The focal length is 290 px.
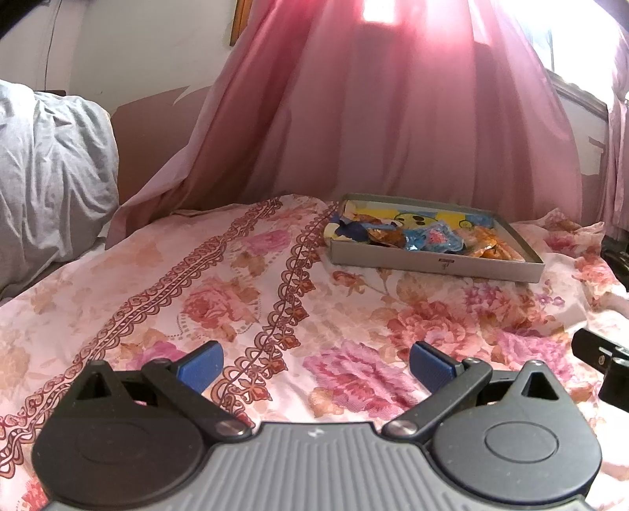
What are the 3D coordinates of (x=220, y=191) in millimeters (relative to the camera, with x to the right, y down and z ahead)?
(-255, -216, 718)

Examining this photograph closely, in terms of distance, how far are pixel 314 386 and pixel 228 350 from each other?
0.09 metres

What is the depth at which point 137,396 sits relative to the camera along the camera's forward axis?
0.08 m

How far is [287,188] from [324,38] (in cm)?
39.7

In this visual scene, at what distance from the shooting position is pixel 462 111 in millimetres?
591

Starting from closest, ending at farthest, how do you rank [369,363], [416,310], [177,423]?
[177,423] < [369,363] < [416,310]

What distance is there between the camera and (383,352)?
0.32 meters

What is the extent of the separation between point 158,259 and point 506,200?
86.0 cm

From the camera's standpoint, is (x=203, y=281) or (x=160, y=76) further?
(x=160, y=76)

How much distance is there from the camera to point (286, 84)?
59.0 cm

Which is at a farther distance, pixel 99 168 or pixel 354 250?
pixel 99 168

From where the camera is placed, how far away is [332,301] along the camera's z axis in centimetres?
38.2

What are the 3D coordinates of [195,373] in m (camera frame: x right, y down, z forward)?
(-0.047, 0.038, 0.101)

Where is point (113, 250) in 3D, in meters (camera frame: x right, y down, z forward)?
(-0.342, -0.039, 0.402)

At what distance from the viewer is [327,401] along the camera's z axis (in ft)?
0.80

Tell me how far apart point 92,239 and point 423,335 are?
0.61m

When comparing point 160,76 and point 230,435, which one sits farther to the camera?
point 160,76

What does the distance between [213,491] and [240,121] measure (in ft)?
2.31

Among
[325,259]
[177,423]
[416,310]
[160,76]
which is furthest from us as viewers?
[160,76]

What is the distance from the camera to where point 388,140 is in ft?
2.30

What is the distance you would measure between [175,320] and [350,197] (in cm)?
44.5

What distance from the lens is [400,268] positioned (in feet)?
1.34

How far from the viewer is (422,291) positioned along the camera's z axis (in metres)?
0.39
